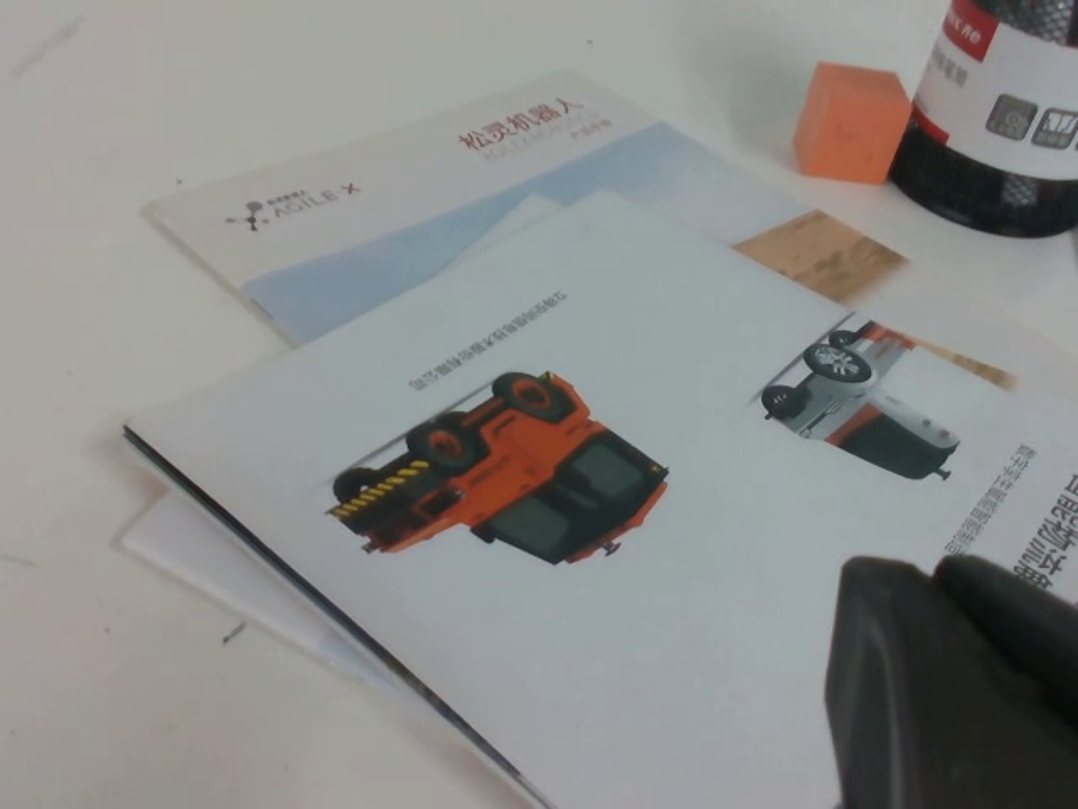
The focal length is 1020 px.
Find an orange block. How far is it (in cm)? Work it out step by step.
Position in the image: (851, 122)
Opposite edges: (838, 180), (866, 67)
Size in the image = √((866 - 838)² + (180 - 67)²) = 116 px
Actual size ≈ 4.9 cm
Distance from the camera = focal length × actual size / size in the image = 1020 × 4.9 / 116 = 43.1 cm
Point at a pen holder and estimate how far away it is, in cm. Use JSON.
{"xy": [996, 118], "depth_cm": 39.4}
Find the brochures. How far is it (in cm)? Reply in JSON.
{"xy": [558, 558], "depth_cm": 27.3}
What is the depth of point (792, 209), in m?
0.418
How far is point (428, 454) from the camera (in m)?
0.298
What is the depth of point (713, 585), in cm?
26.6
